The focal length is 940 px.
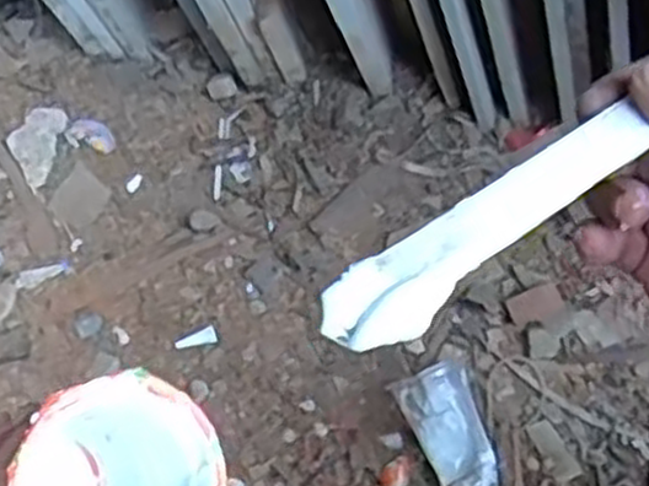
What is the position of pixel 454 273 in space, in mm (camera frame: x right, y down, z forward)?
(43, 10, 310)

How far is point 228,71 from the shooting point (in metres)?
0.83

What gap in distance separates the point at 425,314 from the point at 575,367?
0.50 meters

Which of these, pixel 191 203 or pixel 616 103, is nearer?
pixel 616 103

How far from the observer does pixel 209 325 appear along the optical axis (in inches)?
31.03

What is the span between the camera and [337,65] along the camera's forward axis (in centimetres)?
81.5

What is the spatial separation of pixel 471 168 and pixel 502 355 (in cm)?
16.1

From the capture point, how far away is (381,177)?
0.81 meters

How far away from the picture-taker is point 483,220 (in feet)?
1.05

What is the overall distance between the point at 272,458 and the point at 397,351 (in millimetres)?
134

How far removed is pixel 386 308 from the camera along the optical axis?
0.989 feet

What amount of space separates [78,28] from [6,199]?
16.0cm

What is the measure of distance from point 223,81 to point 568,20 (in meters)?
0.31

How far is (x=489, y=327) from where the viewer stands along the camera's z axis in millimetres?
773

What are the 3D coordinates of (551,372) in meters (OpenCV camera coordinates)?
(0.184, 0.105, 0.763)

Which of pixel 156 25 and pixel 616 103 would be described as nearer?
pixel 616 103

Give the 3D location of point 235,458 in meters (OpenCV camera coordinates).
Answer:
(-0.072, 0.174, 0.755)

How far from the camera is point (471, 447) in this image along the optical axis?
710 mm

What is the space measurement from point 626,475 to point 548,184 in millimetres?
476

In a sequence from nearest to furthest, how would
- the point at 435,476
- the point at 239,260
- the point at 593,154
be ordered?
1. the point at 593,154
2. the point at 435,476
3. the point at 239,260

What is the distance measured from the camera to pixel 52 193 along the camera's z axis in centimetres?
82.1

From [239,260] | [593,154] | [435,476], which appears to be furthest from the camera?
[239,260]

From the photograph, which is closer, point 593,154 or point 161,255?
point 593,154
